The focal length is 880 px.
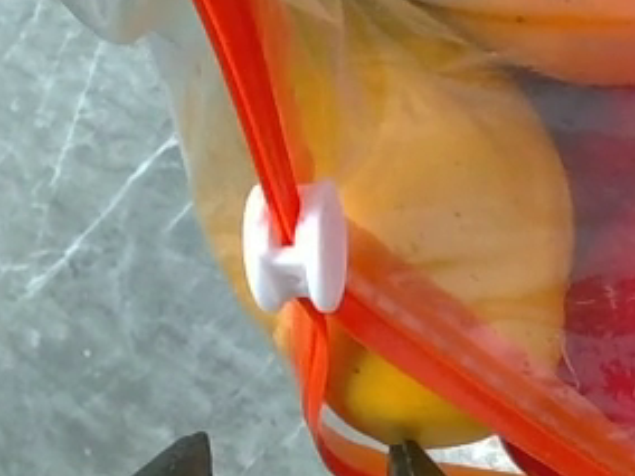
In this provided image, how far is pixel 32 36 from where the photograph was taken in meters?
0.430

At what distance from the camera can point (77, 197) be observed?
405 millimetres

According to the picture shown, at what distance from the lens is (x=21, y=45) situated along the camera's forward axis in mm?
433

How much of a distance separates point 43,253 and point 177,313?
8.6cm

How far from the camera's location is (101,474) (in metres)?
0.384

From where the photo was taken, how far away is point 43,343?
410mm

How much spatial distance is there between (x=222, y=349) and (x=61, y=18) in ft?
0.584

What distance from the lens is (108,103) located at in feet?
1.315

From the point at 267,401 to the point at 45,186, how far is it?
157 millimetres

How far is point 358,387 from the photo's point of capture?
0.138 metres

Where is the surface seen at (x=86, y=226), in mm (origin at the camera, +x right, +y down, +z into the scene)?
(-104, -4, 401)

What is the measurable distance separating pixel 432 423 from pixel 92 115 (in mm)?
302

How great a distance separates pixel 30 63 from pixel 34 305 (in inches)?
4.50

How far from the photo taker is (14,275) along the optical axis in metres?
0.423

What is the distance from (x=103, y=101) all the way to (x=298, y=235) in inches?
12.55

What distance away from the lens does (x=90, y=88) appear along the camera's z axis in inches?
16.02

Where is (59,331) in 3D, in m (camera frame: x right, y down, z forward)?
(-0.119, 0.044, 0.405)

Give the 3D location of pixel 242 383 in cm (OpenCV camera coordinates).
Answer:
(-3.0, 5.9, 35.0)
